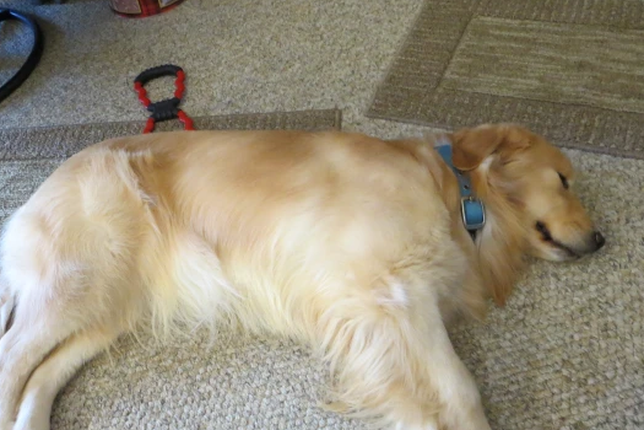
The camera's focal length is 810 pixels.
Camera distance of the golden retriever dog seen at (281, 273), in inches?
49.9
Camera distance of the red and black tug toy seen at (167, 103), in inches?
68.9
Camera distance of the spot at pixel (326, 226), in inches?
48.2
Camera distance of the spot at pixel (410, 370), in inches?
45.3
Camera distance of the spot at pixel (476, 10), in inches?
74.6
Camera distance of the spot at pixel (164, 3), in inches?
83.0
